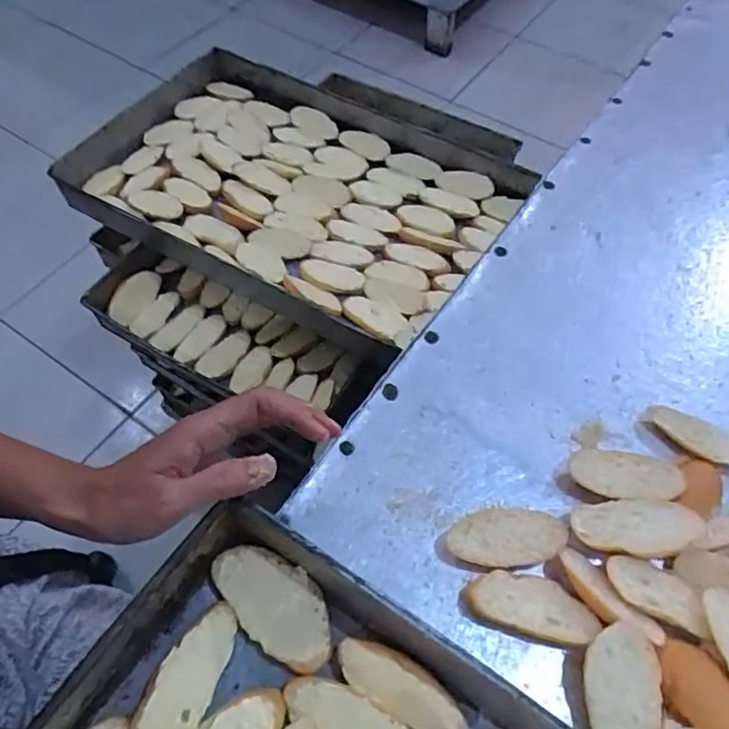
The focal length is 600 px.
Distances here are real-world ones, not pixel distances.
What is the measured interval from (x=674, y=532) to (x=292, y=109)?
0.817 meters

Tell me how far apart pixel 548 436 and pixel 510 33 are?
155.5cm

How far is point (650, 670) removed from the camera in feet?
1.173

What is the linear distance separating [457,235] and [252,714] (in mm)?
645

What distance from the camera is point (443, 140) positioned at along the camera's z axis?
88.0cm

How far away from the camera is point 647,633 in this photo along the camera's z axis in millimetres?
369

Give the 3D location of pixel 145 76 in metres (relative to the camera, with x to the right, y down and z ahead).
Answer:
(-0.634, -0.835, 1.733)

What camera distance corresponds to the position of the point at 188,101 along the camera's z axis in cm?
97.4

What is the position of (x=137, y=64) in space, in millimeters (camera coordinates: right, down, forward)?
(-660, -875, 1744)

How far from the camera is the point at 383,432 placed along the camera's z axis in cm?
46.6

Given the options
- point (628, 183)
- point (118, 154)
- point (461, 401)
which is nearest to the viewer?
point (461, 401)

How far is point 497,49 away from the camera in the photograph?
5.374ft

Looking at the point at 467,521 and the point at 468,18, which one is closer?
the point at 467,521

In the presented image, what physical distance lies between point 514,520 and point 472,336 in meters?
0.167

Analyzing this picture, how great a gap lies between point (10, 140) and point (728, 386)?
1710 mm

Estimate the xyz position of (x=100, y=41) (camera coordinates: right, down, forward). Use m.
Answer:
(-0.773, -0.943, 1.751)

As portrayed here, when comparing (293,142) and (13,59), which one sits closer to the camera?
(293,142)

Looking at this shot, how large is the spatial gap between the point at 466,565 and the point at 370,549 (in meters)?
0.067

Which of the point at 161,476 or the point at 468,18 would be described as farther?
the point at 468,18

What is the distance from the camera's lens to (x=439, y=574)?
1.342 ft

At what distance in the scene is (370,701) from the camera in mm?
349

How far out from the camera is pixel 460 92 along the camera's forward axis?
1567mm

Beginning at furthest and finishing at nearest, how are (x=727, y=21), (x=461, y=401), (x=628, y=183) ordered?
(x=727, y=21)
(x=628, y=183)
(x=461, y=401)
